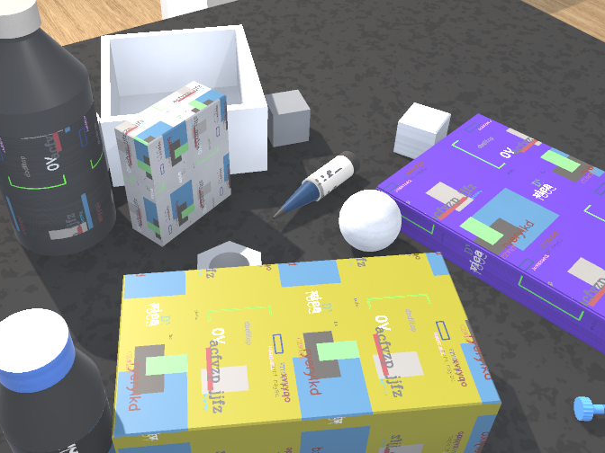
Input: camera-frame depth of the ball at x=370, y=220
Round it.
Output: approx. 0.42 meters
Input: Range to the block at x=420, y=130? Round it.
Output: approx. 0.51 meters
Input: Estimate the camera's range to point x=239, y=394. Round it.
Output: approx. 0.30 meters
